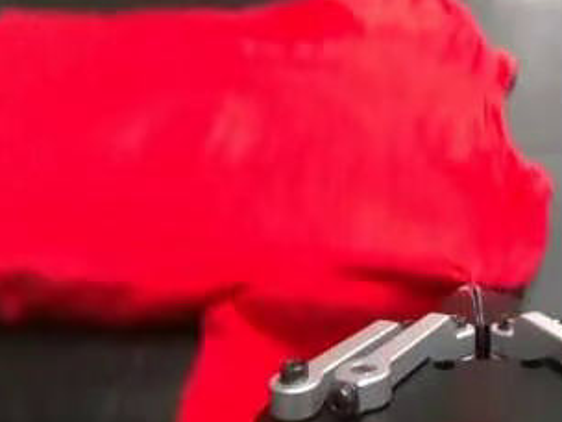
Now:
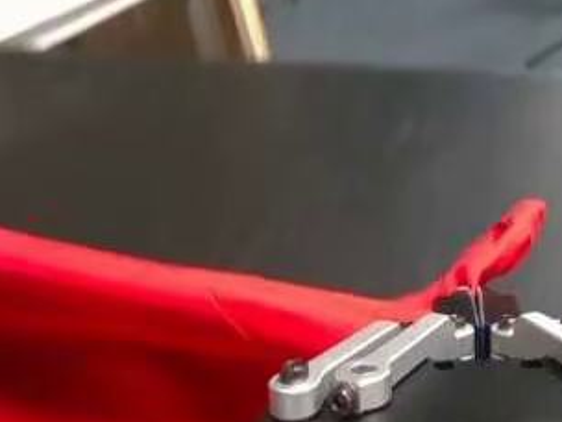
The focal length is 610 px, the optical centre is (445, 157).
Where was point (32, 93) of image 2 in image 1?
[34, 7]
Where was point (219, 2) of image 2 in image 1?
out of view
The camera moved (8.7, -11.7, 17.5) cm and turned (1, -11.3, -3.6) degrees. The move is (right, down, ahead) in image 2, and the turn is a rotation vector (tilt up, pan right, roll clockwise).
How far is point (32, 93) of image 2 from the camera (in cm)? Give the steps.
Match in image 1: (34, 7)
Lens distortion: small
With the camera's turn undone = (34, 7) rotated by (-1, 11.3, 3.6) degrees = (200, 13)
Shift in x = 200 − 32 = 168 px
Pixels from centre = 200 − 445 = -245 px
Depth = (focal length × move right − pixels from centre × move ahead) ÷ shift = (610 × 8.7 − (-245) × 17.5) ÷ 168 = (5307 − (-4287.5)) ÷ 168 = 9594.5 ÷ 168 = 57.1 cm
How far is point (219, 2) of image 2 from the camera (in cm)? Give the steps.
Match in image 1: out of view, so can't triangulate
Estimated depth ≈ 121.5 cm
